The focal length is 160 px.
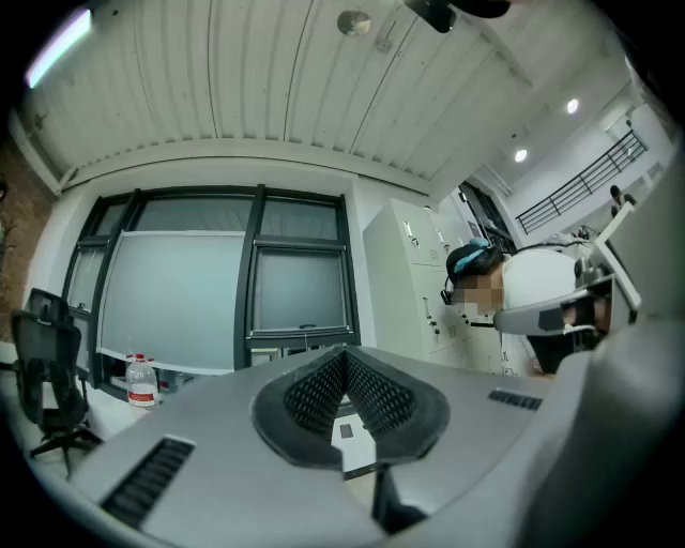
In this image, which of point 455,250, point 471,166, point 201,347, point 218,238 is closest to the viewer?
point 455,250

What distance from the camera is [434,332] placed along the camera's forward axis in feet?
2.227

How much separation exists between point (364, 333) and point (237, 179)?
6.336ft

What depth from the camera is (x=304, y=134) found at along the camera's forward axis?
4.346 feet

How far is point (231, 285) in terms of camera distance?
1.166 m

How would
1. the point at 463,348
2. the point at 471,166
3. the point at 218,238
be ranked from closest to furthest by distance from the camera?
the point at 463,348, the point at 218,238, the point at 471,166

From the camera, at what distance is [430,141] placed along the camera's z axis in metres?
1.442

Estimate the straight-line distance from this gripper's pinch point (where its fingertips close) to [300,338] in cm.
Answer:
119.1

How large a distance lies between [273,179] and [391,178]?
1356mm

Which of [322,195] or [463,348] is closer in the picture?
[463,348]

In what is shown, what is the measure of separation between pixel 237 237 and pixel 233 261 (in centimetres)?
24.8

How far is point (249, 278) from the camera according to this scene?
3.868ft

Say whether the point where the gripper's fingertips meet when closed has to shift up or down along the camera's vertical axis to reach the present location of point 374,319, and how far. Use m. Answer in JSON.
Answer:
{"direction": "down", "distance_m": 0.276}

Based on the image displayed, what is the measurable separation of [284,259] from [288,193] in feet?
2.613

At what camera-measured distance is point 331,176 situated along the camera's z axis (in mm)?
1542

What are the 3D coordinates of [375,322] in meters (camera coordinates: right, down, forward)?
(0.217, 0.340, 1.036)

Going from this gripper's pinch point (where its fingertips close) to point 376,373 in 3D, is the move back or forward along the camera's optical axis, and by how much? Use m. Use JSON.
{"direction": "back", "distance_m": 0.033}

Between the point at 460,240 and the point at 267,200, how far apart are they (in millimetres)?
1917

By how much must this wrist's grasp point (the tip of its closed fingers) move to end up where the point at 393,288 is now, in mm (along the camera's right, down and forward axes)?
(277, 40, 767)

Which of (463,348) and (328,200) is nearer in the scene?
(463,348)

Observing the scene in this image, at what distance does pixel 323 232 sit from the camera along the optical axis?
171.9 cm

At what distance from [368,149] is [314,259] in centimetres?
139.4

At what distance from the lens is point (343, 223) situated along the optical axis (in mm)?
1671

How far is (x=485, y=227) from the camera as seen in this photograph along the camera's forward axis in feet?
10.000

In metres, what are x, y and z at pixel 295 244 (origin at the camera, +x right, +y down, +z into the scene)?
(-0.409, -0.239, 1.381)

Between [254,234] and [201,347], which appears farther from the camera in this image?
[254,234]

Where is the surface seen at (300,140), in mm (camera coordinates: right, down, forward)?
(-439, -1366, 1384)
